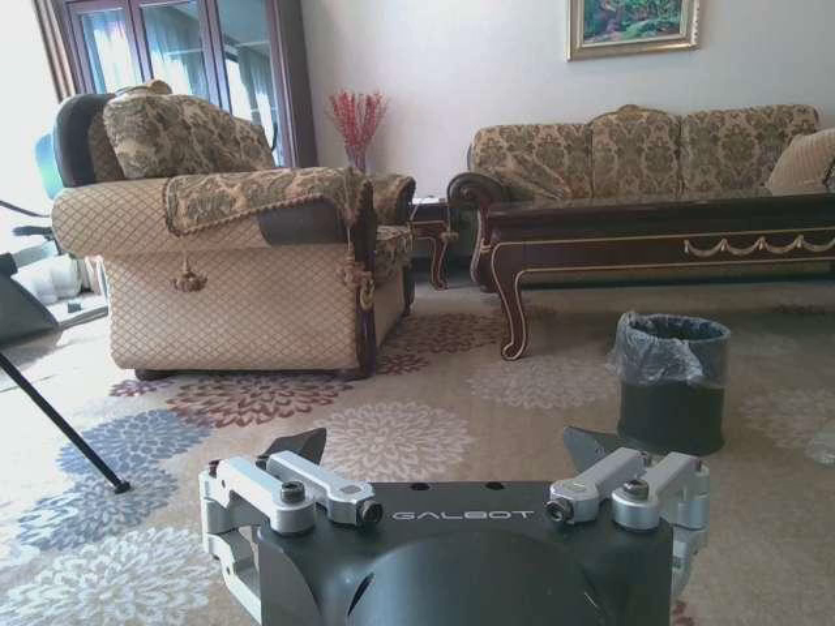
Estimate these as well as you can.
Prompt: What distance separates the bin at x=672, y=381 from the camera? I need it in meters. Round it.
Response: I'd estimate 1.06 m.

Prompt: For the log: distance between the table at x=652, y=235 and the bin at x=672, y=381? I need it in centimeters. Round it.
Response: About 71 cm.

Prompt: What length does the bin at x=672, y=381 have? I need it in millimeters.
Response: I'd say 320 mm.

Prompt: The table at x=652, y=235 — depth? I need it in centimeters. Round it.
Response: 161 cm.

